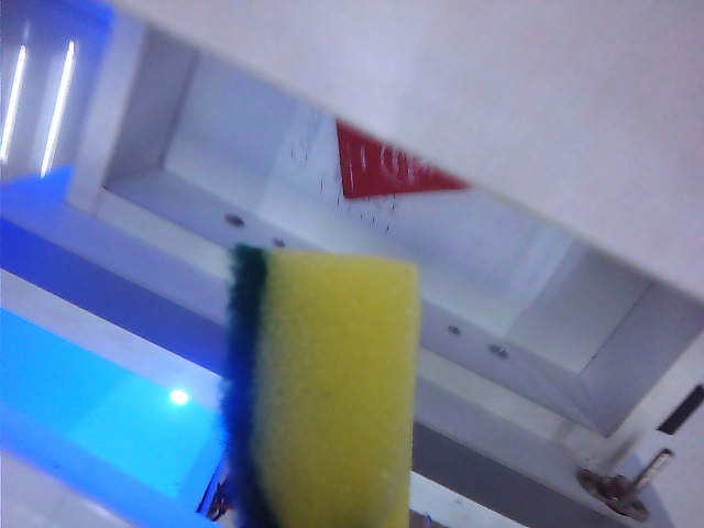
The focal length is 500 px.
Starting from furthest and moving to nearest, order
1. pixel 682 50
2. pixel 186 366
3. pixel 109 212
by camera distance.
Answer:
pixel 109 212 > pixel 186 366 > pixel 682 50

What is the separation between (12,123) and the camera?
389 millimetres

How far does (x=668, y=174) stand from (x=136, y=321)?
215 millimetres

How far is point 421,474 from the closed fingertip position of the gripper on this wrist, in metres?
0.14

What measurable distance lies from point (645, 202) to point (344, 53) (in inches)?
3.92

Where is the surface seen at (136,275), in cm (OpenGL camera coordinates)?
(-11.4, -0.7, -26.0)

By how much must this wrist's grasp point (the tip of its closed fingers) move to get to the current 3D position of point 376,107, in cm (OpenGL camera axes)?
(1.5, 8.5, -5.7)

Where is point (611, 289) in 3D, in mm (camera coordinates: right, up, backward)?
(164, -18, -326)

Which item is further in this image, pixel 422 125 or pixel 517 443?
pixel 517 443

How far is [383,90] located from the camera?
0.15 metres

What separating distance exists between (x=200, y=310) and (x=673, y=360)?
0.830ft

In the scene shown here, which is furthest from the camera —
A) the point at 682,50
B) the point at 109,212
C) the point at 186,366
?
the point at 109,212

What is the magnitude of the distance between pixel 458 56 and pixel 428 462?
174 millimetres

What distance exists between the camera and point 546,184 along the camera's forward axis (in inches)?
5.96

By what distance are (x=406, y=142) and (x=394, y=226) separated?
0.18 m

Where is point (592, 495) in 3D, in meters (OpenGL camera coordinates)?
(0.121, -0.120, -0.259)

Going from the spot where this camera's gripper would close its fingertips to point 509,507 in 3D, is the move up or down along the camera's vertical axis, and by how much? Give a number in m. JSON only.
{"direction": "down", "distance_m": 0.074}

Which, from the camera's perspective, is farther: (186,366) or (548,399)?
(548,399)

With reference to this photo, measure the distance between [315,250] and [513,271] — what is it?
0.13 m

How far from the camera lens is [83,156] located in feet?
0.92

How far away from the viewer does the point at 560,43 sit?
5.57 inches

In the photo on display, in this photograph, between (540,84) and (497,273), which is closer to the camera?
(540,84)

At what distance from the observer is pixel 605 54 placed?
140mm

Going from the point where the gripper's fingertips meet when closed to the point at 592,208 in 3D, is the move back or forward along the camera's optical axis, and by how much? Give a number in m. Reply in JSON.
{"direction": "forward", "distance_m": 0.056}

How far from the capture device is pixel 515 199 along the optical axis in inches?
6.06

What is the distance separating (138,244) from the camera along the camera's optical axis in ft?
0.93

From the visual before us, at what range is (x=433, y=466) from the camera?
23.0 cm
